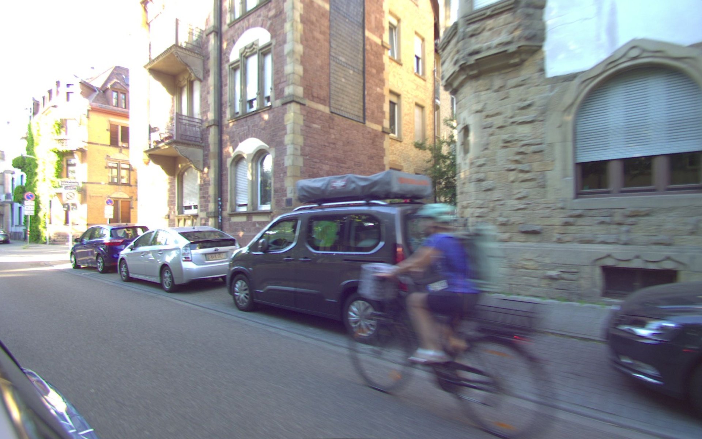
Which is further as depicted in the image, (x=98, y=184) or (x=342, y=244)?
(x=98, y=184)

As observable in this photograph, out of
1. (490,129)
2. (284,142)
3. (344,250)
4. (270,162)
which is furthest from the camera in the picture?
(270,162)

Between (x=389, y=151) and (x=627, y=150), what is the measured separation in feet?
33.7

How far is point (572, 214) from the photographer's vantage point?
21.2ft

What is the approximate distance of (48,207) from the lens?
31.0m

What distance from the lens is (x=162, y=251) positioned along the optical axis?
28.0 ft

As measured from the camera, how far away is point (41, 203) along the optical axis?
3279 centimetres

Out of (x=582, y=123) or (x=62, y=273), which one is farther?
(x=62, y=273)

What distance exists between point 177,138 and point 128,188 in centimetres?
2399

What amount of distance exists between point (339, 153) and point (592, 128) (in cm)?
803

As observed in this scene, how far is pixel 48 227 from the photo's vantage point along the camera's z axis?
31.0 m

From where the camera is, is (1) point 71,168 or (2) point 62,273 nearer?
(2) point 62,273

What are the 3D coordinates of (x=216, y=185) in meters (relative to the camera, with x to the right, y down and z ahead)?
(-4.92, -1.21, 13.92)

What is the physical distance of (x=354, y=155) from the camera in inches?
536

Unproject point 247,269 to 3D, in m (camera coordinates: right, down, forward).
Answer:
(-1.66, 0.85, 6.17)

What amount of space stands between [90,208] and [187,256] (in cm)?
2967

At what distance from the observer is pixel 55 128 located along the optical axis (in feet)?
102

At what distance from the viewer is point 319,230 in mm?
5290

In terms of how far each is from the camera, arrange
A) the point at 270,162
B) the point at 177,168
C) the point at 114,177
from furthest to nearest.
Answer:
1. the point at 114,177
2. the point at 177,168
3. the point at 270,162

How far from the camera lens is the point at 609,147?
20.6 ft

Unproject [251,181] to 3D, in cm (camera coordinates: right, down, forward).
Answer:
(-331, -126, 1276)

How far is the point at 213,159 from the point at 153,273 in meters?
6.24

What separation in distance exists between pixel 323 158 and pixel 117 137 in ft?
95.9
